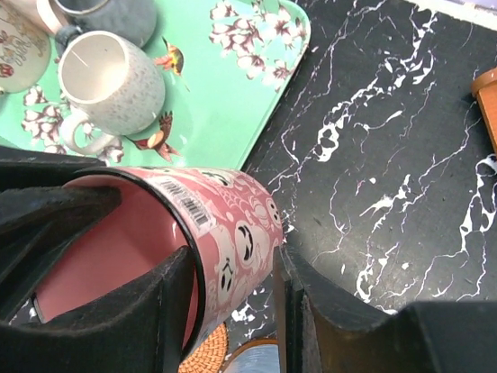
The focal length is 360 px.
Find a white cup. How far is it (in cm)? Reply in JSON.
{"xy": [131, 95], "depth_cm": 35.0}
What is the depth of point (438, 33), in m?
0.370
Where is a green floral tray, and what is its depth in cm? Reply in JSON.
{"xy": [242, 42], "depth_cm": 41.2}
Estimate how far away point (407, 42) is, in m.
0.376
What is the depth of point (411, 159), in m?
0.358
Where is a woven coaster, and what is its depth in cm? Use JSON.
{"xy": [202, 364], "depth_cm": 36.8}
